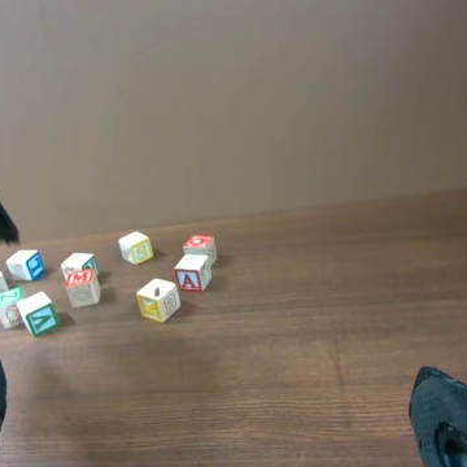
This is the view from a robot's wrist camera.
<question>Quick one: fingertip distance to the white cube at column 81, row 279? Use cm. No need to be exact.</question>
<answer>40 cm.</answer>
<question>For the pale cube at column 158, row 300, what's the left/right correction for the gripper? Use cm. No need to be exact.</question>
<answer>Left by 5 cm.</answer>
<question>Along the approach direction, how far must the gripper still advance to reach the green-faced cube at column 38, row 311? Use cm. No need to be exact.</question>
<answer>28 cm.</answer>
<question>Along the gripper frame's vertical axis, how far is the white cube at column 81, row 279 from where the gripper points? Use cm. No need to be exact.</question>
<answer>Down by 17 cm.</answer>
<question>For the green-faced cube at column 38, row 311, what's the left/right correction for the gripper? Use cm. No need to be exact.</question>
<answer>Left by 18 cm.</answer>
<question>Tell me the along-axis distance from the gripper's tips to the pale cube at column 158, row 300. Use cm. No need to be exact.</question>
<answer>28 cm.</answer>
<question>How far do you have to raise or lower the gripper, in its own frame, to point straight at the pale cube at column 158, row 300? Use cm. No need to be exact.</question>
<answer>Down by 16 cm.</answer>
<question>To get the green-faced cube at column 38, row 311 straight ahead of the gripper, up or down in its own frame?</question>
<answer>Down.</answer>
